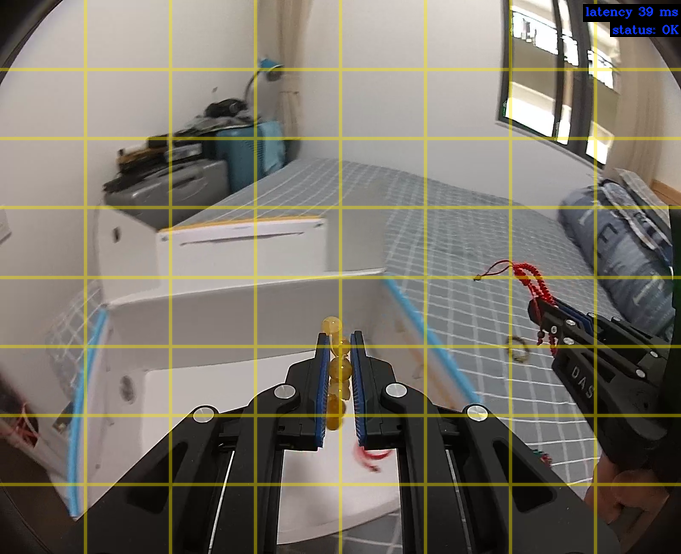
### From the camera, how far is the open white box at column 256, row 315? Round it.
Around 28 cm

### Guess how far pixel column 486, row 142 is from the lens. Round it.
Around 96 cm

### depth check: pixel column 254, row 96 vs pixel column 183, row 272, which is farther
Pixel column 254, row 96

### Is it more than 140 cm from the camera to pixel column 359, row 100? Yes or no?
No

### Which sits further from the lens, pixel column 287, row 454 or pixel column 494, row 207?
Pixel column 494, row 207

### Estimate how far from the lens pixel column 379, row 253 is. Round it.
Around 32 cm

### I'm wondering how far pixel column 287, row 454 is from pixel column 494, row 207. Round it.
Around 119 cm

